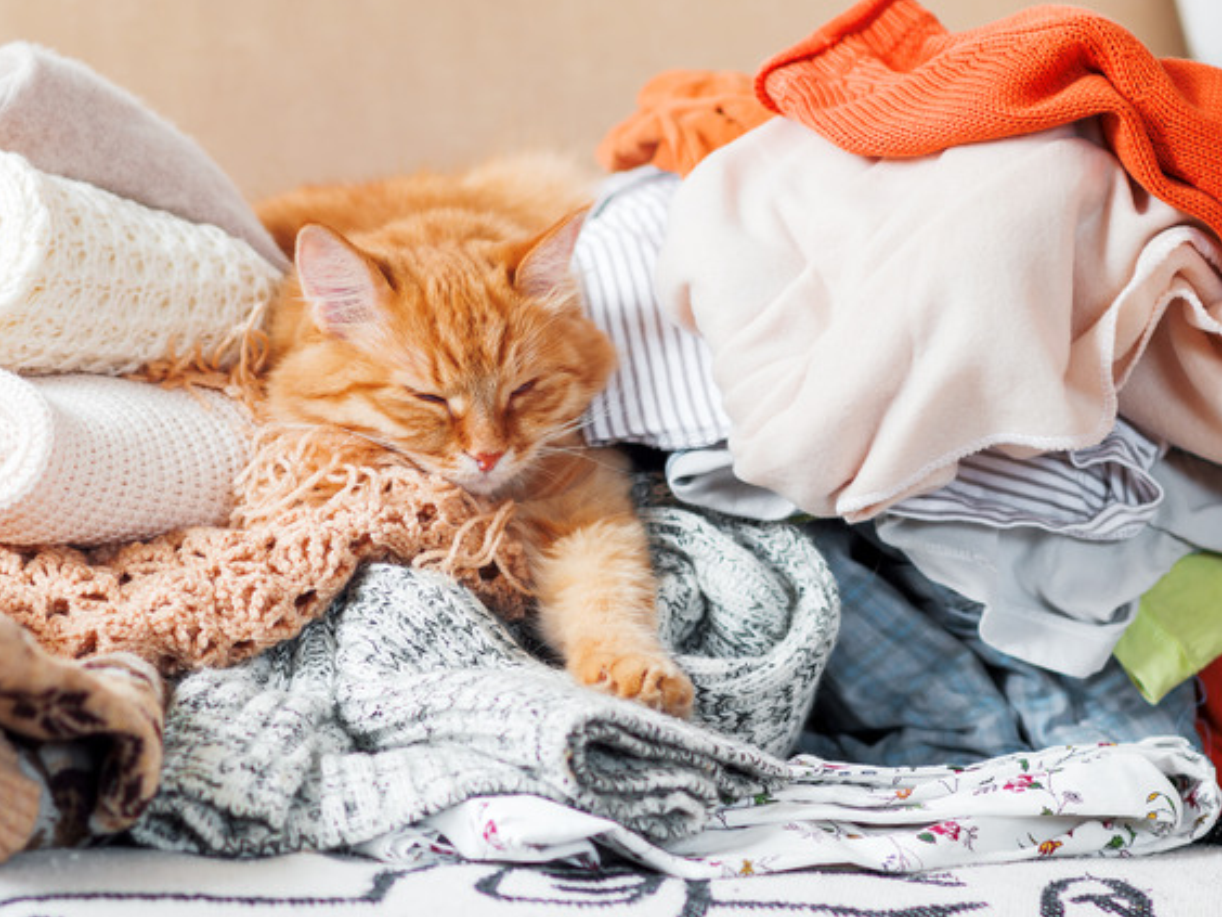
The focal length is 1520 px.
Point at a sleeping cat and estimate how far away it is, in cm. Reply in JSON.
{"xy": [475, 380], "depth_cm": 59.8}
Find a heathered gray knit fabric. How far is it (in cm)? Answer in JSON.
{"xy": [495, 709], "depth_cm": 45.8}
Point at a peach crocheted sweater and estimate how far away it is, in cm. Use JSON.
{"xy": [243, 558], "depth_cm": 52.0}
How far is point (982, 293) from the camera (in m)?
0.484
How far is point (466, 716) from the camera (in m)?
0.463
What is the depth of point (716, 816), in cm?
48.6
